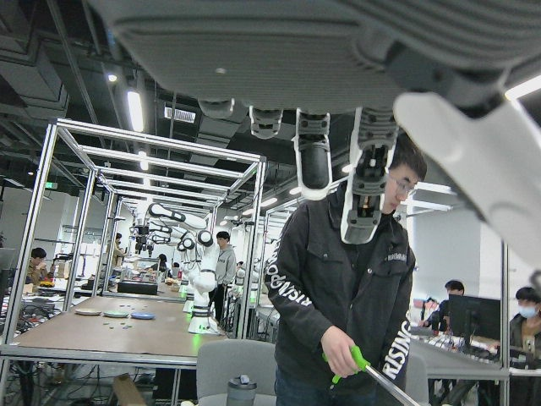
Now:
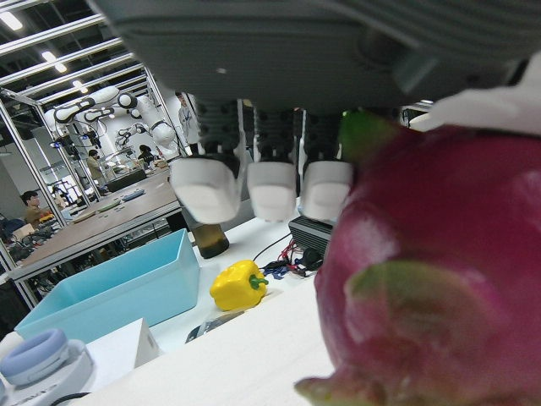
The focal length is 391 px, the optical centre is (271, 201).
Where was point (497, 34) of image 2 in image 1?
on the gripper
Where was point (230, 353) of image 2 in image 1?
out of view
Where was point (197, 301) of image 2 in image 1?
out of view
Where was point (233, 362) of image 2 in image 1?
out of view
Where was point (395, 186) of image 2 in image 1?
out of view
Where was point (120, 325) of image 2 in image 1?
out of view
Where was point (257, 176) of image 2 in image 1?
out of view
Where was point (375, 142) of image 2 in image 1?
out of view
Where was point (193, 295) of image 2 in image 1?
out of view
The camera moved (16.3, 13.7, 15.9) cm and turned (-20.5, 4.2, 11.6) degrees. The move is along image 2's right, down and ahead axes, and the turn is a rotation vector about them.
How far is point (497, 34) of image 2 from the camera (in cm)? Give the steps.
Match in image 1: it moves with the camera, so can't triangulate
Depth ~ 6.1 cm
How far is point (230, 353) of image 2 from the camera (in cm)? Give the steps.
Match in image 1: out of view, so can't triangulate
Depth ~ 47.2 cm
